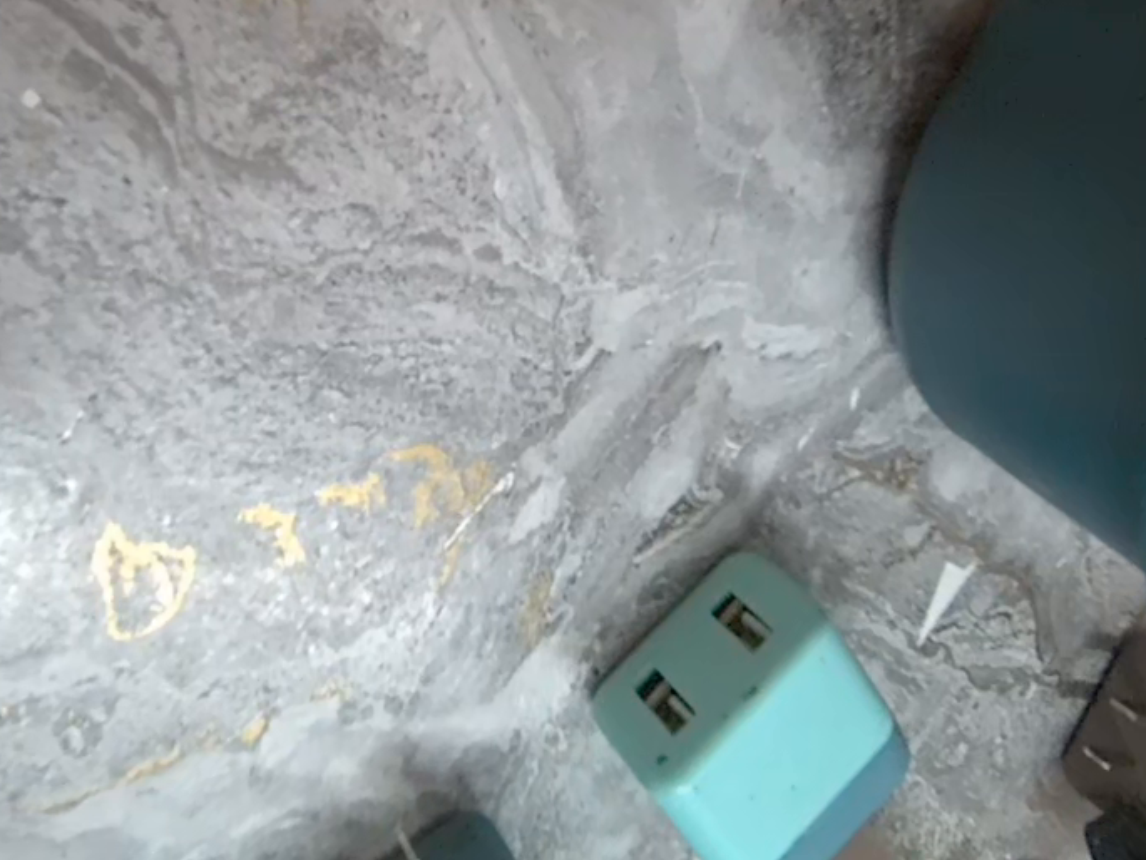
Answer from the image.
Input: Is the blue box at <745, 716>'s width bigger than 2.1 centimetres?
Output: Yes.
